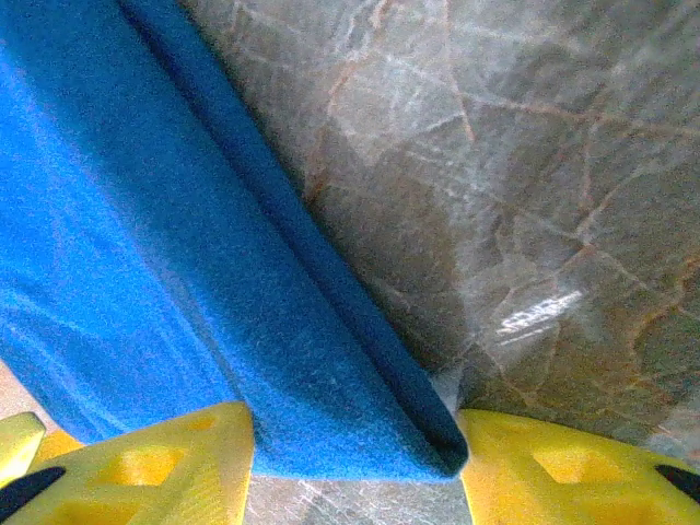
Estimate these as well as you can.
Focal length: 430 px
**Which sits in front relative to the camera, the spot at pixel (171, 377) or the spot at pixel (251, 411)?**
the spot at pixel (251, 411)

**Depth reading at the spot at pixel (259, 383)? Roughly is fine. Don't use digits.**
three inches

**If you measured straight from the spot at pixel (362, 409) to the spot at pixel (251, 411) with a ruler, what would you get? Roughly is fine. Don't use digits.**
one inch

**How far into the scene is the spot at pixel (362, 409), counting from the camera? Roughly is fine. Don't use digits.**
three inches

**how far away is the spot at pixel (504, 454) from the camera in this shot
Roughly is fine. Don't use digits.**
three inches

**How long would a straight line from the spot at pixel (259, 383) to the spot at pixel (153, 112) be? Roughly is fine. Don't use digits.**
two inches

**Give an estimate of the distance between the spot at pixel (504, 454) and the spot at pixel (171, 377). Roughly is fine. Don't use digits.**
four inches

